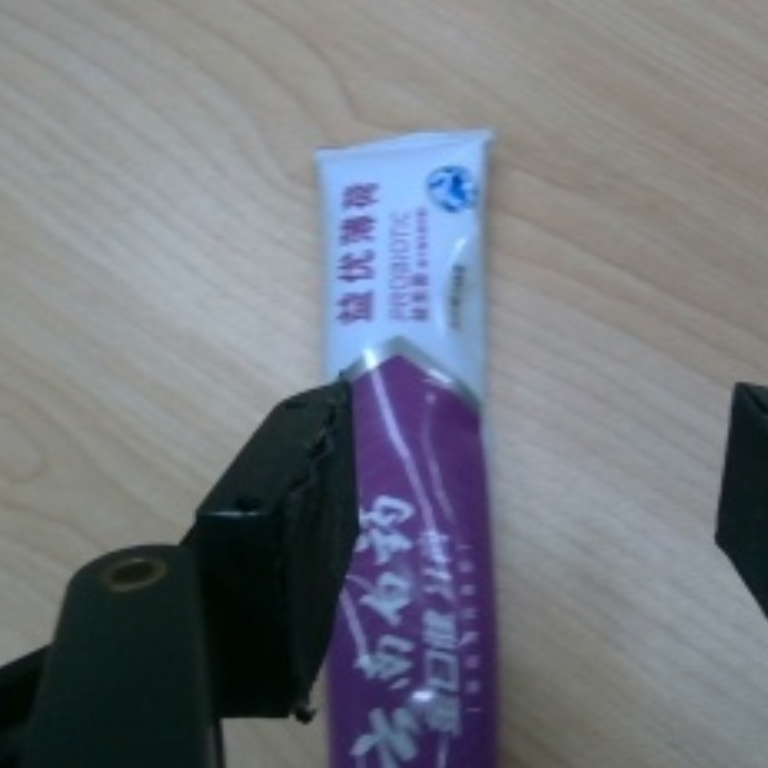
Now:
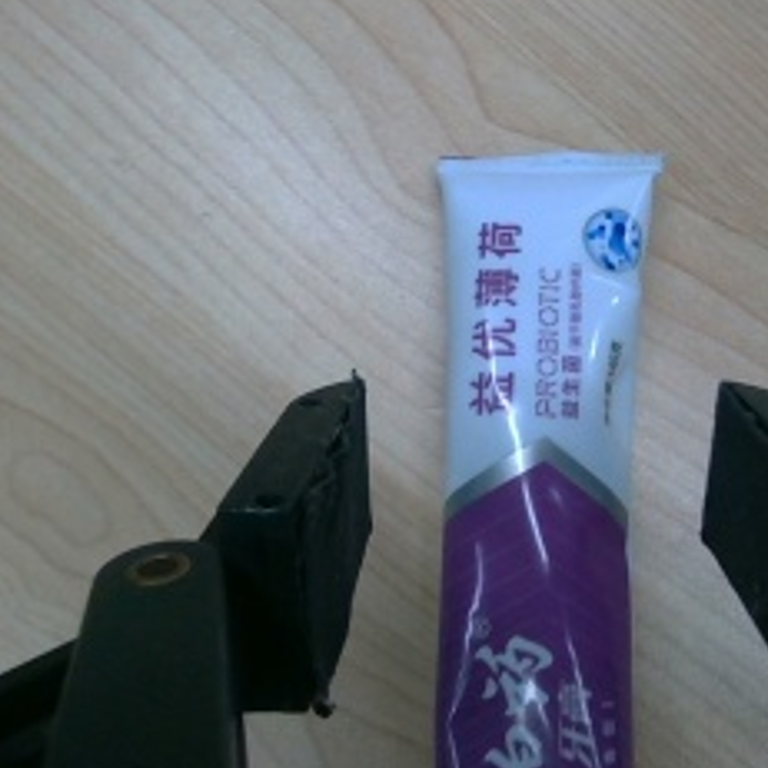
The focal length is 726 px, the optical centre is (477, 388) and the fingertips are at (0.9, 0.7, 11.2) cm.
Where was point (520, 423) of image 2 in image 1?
[378, 327]
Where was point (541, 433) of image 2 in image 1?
[396, 333]
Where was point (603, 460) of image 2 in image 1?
[452, 355]
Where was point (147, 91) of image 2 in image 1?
[79, 120]
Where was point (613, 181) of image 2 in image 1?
[452, 148]
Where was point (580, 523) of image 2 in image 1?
[434, 404]
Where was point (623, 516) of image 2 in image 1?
[475, 405]
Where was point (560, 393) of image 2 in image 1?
[410, 303]
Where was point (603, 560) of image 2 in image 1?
[458, 436]
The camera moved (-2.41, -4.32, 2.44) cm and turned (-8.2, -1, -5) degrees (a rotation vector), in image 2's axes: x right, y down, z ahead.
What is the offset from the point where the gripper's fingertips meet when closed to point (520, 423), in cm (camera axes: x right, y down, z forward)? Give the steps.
In image 1: (378, 327)
Lens distortion: small
Corrected for the turn = (378, 327) rotated by (8.2, 1, 5) degrees = (399, 213)
Disparity in y = 213 − 423 = -210 px
Pixels from centre = 213 − 388 = -175 px
Depth = (focal length × move down − pixels from centre × move ahead) ÷ disparity = (726 × (-4.32) − (-175) × 2.44) ÷ (-210) = (-3136.32 − (-427)) ÷ (-210) = -2709.32 ÷ (-210) = 12.9 cm
Right of the camera = (x − centre x) × depth ÷ focal length = (520 − 477) × 12.9 ÷ 726 = 0.8 cm
Down from the camera = (y − centre y) × depth ÷ focal length = (423 − 388) × 12.9 ÷ 726 = 0.6 cm
From the fingertips = (right, down, depth) − fingertips = (0.8, 0.6, 12.9) − (0.9, 0.7, 11.2) = (-0.1, -0.1, 1.7) cm
Between the fingers? no
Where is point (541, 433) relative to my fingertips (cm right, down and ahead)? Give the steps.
In image 1: (396, 333)
Lens distortion: small
Corrected for the turn = (396, 333) rotated by (8.2, 1, 5) degrees = (417, 220)
Disparity in y = 220 − 433 = -213 px
Pixels from centre = 220 − 388 = -168 px
Depth = (focal length × move down − pixels from centre × move ahead) ÷ disparity = (726 × (-4.32) − (-168) × 2.44) ÷ (-213) = (-3136.32 − (-409.92)) ÷ (-213) = -2726.4 ÷ (-213) = 12.8 cm
Right of the camera = (x − centre x) × depth ÷ focal length = (541 − 477) × 12.8 ÷ 726 = 1.1 cm
Down from the camera = (y − centre y) × depth ÷ focal length = (433 − 388) × 12.8 ÷ 726 = 0.8 cm
From the fingertips = (right, down, depth) − fingertips = (1.1, 0.8, 12.8) − (0.9, 0.7, 11.2) = (0.2, 0.1, 1.6) cm
Between the fingers? maybe
